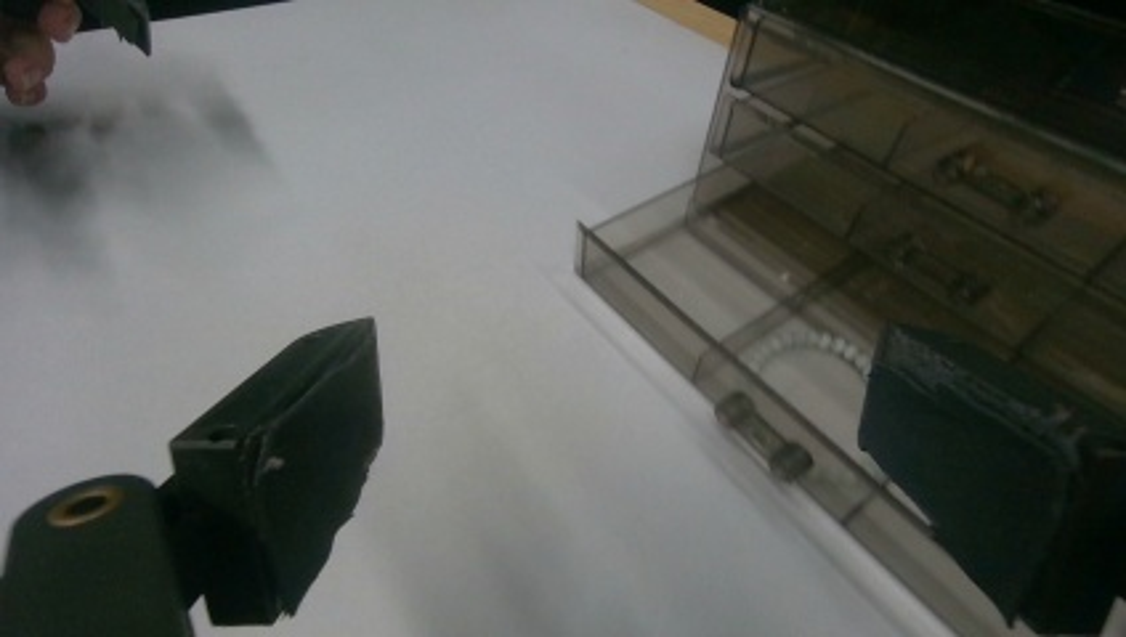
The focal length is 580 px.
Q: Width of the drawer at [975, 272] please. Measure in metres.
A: ~0.025 meters
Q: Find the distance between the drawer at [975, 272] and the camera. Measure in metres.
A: ~0.200 meters
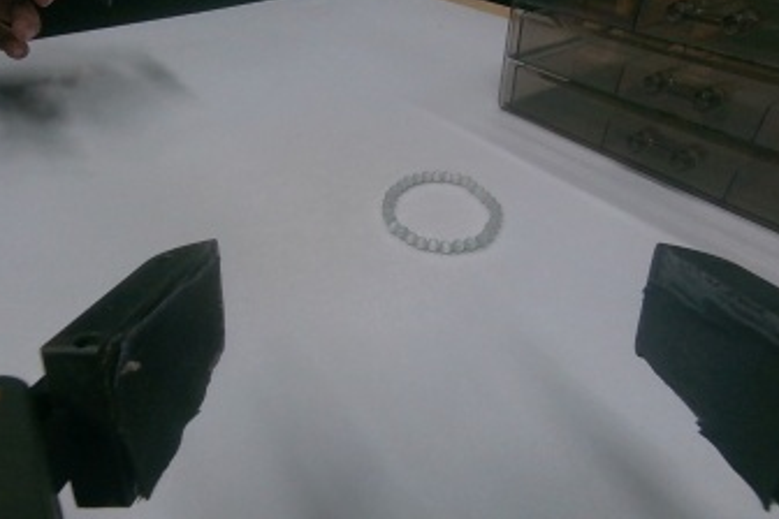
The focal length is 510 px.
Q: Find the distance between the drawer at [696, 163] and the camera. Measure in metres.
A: ~0.255 meters
